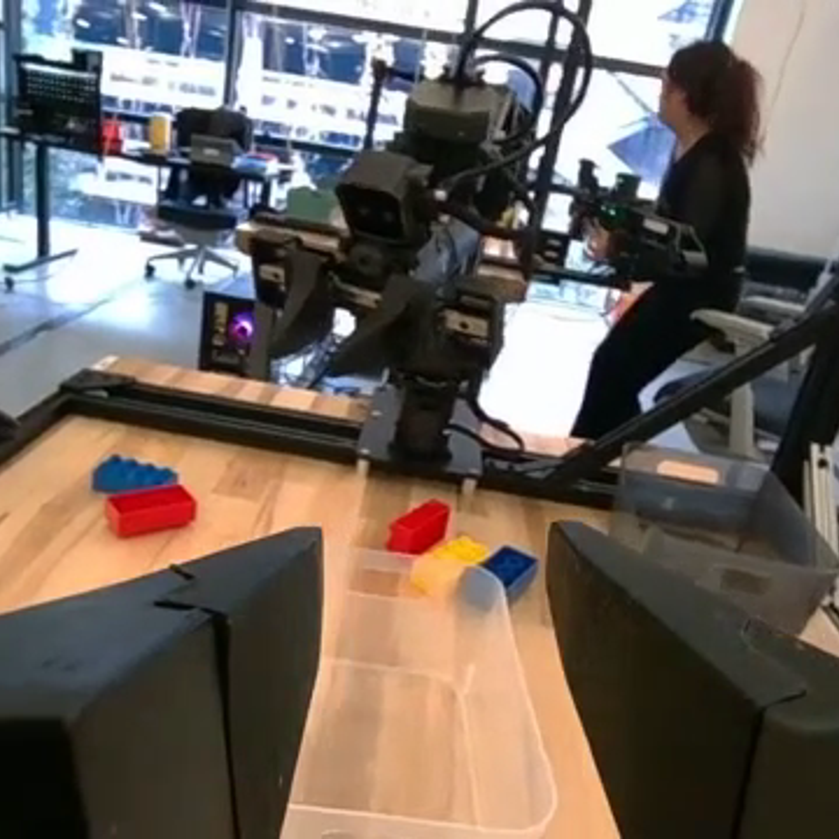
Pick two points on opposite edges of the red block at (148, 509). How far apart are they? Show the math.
Physical size ~ 7.2 cm
Edges: (108, 518), (195, 500)
Size in the image = sqrt((195 - 108)**2 + (518 - 500)**2) = 89 px
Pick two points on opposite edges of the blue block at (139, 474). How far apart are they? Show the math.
Physical size ~ 6.9 cm
Edges: (94, 474), (175, 474)
Size in the image = 175 - 94 = 81 px
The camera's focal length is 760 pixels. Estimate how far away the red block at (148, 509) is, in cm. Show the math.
Distance = focal length * physical size / size in the image = 760 * 7.2 / 89 = 61.5 cm
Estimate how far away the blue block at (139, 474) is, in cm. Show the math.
Distance = focal length * physical size / size in the image = 760 * 6.9 / 81 = 64.7 cm
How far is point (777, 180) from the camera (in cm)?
387.3
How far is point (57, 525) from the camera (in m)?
0.593
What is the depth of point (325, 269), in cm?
49.4
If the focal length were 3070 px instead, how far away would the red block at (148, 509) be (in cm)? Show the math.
Distance = focal length * physical size / size in the image = 3070 * 7.2 / 89 = 248.4 cm
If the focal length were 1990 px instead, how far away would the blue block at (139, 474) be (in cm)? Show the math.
Distance = focal length * physical size / size in the image = 1990 * 6.9 / 81 = 169.5 cm
